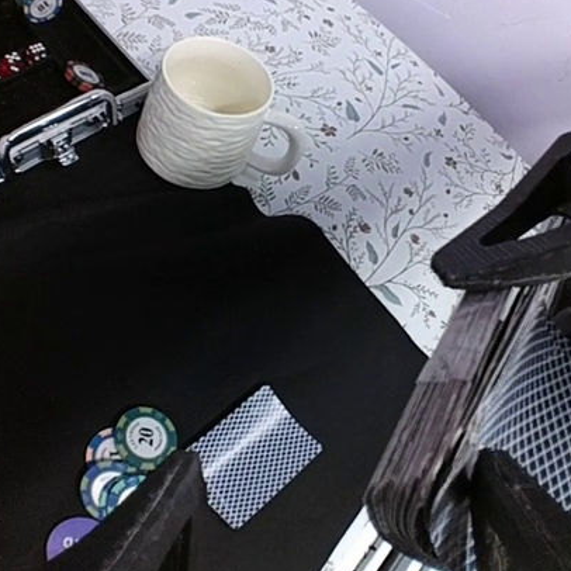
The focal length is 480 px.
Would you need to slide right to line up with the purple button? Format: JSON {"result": false}
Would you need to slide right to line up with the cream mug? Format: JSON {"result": false}
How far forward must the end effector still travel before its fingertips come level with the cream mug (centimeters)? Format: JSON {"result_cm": 25.4}
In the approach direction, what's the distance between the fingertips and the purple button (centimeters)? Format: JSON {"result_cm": 5.4}
